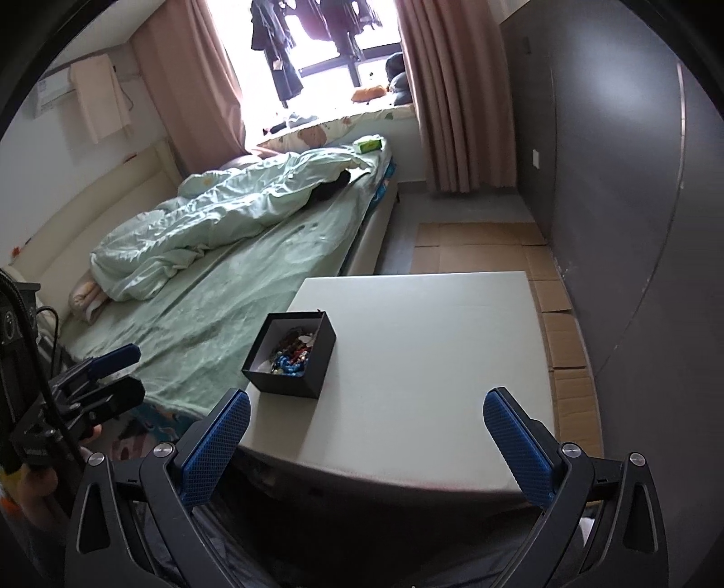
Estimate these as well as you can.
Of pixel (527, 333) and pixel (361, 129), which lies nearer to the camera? Pixel (527, 333).
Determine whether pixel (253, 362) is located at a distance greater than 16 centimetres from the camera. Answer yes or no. Yes.
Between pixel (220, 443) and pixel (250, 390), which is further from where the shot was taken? Pixel (250, 390).
